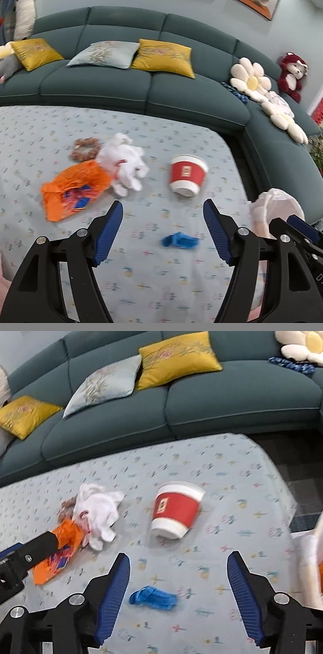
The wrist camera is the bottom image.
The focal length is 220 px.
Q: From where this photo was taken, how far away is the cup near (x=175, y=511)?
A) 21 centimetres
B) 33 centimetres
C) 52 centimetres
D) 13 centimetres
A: B
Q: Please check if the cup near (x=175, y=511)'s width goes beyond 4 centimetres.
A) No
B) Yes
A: B
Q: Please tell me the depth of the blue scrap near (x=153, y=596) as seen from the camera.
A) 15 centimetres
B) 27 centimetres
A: B
